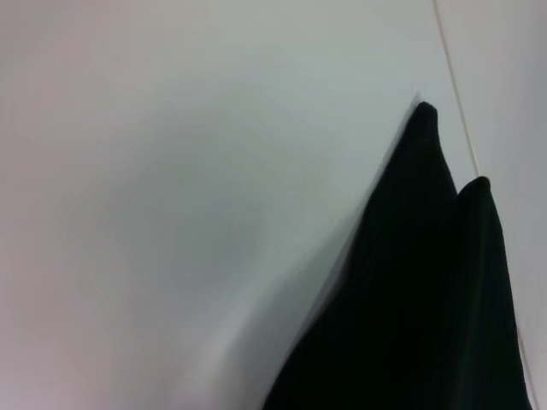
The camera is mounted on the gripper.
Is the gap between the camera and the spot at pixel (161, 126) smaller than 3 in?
nope
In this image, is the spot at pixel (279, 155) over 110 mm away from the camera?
yep
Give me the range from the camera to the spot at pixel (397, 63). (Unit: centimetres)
about 26.6 cm
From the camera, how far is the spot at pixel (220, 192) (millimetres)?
about 167 mm
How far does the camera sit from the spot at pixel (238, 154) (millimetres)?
about 173 mm
